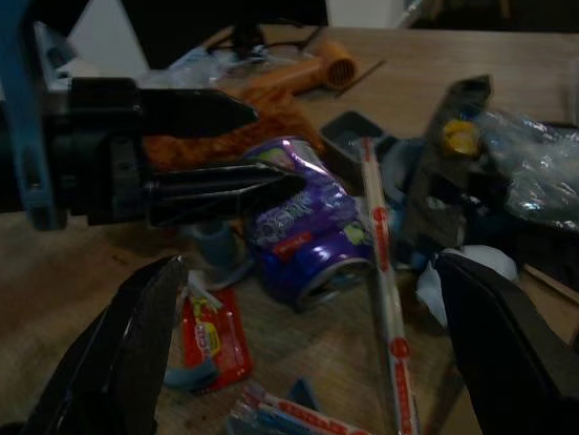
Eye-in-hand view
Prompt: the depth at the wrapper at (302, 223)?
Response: 9.6 inches.

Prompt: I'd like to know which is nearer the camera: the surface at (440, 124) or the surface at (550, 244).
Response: The surface at (550, 244).

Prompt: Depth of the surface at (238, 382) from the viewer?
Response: 9.4 inches.

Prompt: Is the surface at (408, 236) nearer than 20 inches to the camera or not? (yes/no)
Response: Yes.

